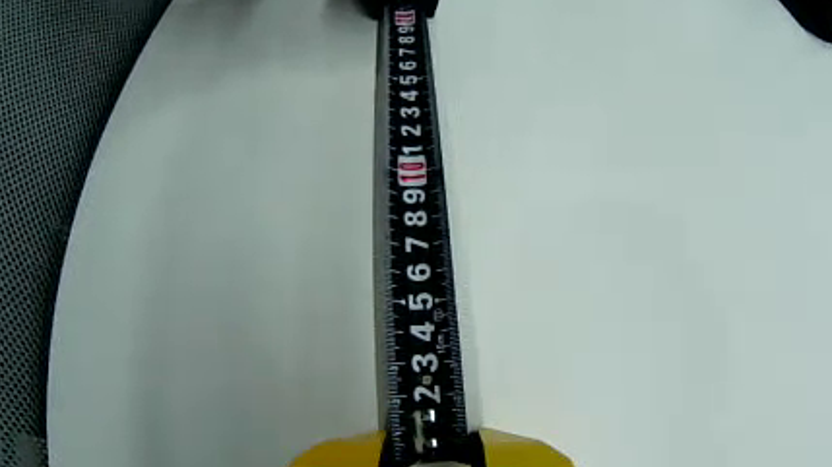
Any idea how wide the black tape measure seen at (427, 413) is, in m? Reply in plain English.

Best guess: 0.022 m.

Estimate the camera's range to the black tape measure seen at (427, 413). [m] Reply in plain English.

Looks like 0.113 m.

